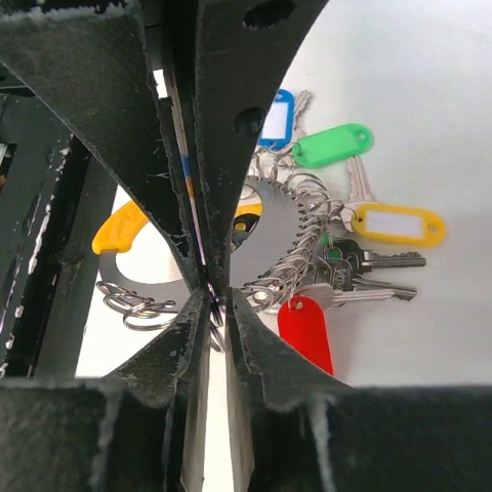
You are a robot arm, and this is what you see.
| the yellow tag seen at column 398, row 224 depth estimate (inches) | 9.4 |
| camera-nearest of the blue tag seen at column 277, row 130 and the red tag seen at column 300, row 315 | red tag |
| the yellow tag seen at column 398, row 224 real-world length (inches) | 1.9 |
